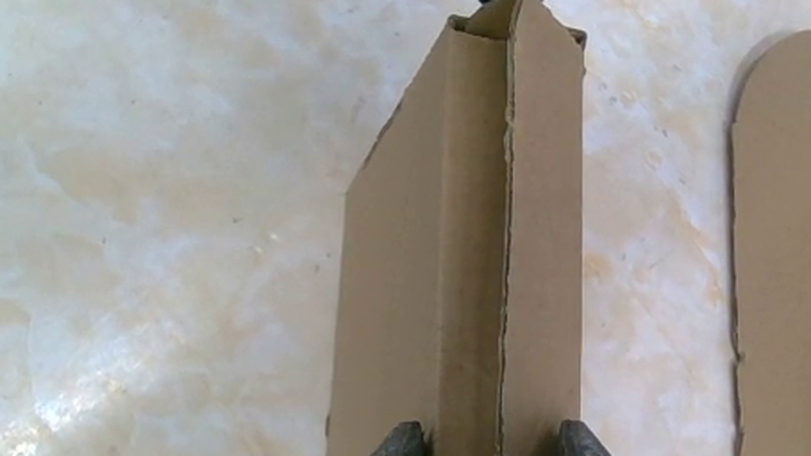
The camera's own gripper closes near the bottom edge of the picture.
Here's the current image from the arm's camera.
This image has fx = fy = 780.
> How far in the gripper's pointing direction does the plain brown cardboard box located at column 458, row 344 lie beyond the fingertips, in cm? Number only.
0.7
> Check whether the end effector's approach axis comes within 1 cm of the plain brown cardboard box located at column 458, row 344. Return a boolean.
false
